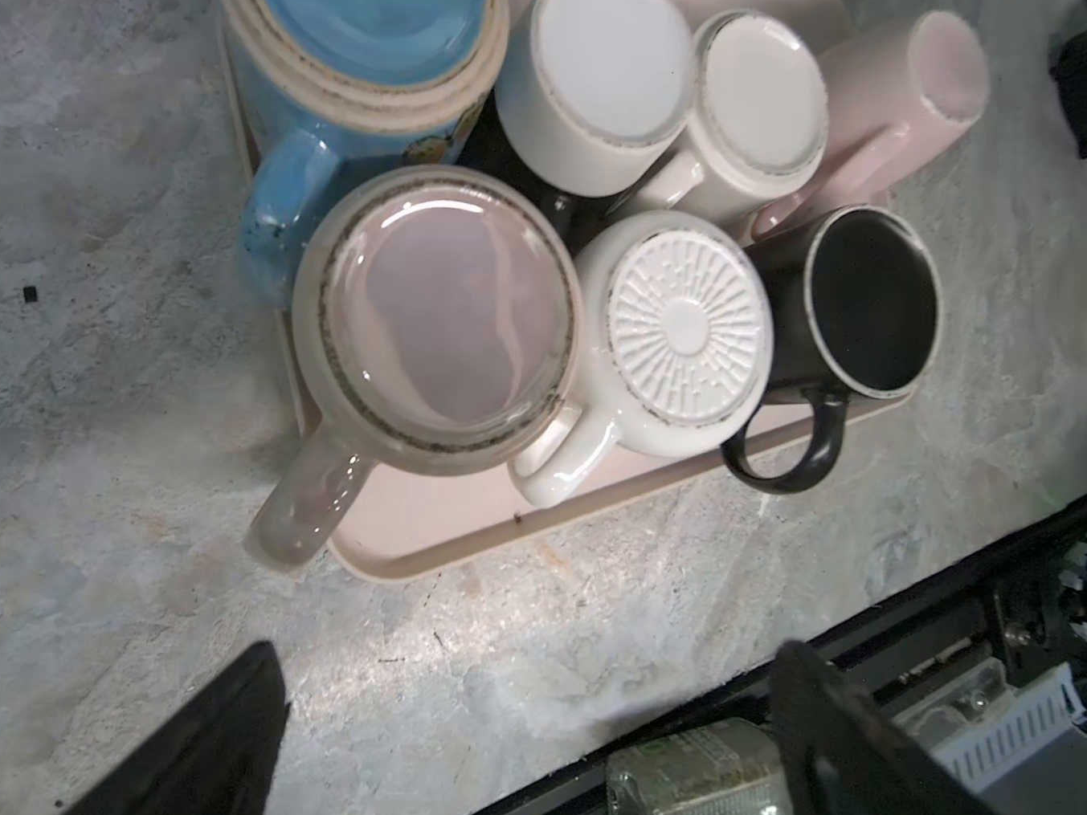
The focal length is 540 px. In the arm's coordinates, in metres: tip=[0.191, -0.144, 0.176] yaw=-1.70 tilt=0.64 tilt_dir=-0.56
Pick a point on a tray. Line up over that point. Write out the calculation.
Tray: at (418, 523)
Going straight down, the gripper lands at: (409, 517)
Error right in the image: about 0.004 m
Error up in the image: about -0.002 m
Image right, in the arm's axes = (cos(yaw), sin(yaw)) = (cos(-1.70), sin(-1.70)) = (-0.129, -0.992)
Image up, in the arm's axes = (-sin(yaw), cos(yaw)) = (0.992, -0.129)
Move = error right * image right + error up * image up = 0.004 * (-0.129, -0.992) + (-0.002) * (0.992, -0.129) = (-0.003, -0.004) m
Target = tip + move = (0.191, -0.144) + (-0.003, -0.004) = (0.188, -0.148) m
Distance to move = sqrt((-0.003)^2 + (-0.004)^2) = 0.005 m
Lined up to begin with (within 0.02 m)? 0.005 < 0.02, so yes
